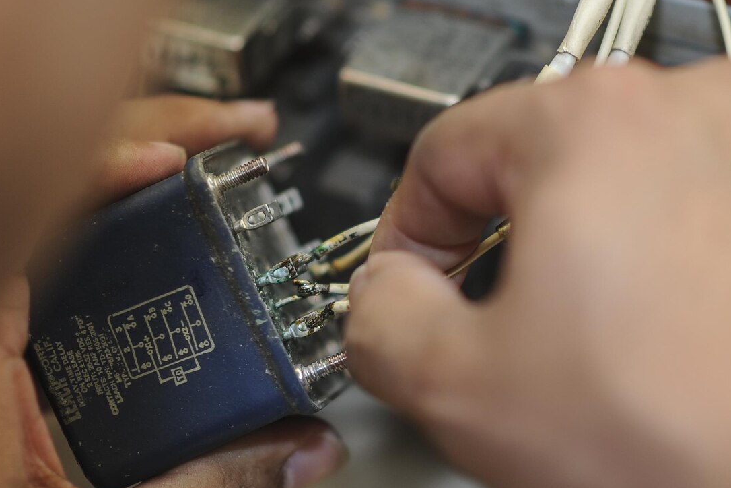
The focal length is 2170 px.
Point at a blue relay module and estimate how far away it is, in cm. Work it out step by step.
Location: (177, 324)
Endpoints: (83, 467), (274, 157)
Size in the image = √((274 − 83)² + (467 − 157)²) = 364 px
Actual size ≈ 5.4 cm
Depth = focal length × actual size ÷ size in the image = 2170 × 5.4 ÷ 364 = 32.2 cm
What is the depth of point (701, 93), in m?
0.27
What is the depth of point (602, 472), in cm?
25.6
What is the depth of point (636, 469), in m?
0.25
